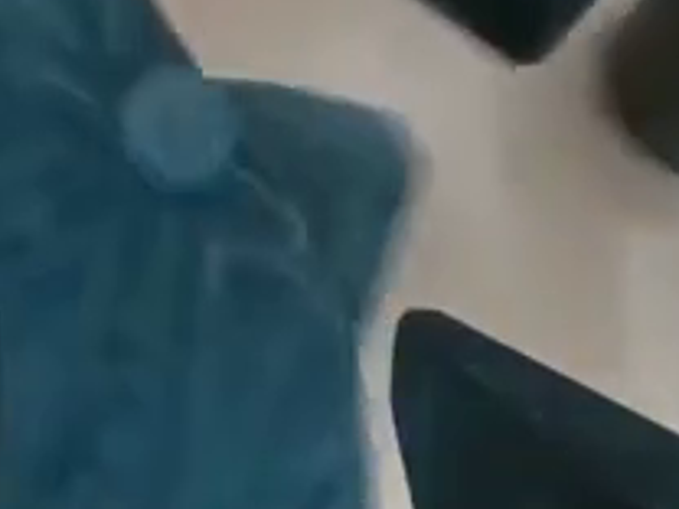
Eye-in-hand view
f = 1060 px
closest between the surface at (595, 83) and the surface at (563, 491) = The surface at (563, 491)
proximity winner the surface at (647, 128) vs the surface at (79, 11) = The surface at (79, 11)
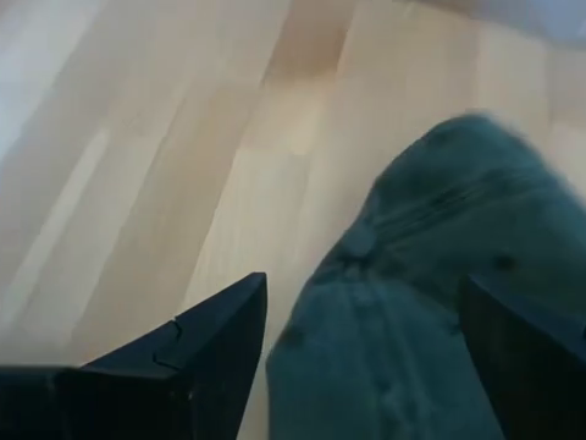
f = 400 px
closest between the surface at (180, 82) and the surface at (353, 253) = The surface at (353, 253)
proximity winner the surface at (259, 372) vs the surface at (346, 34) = The surface at (259, 372)
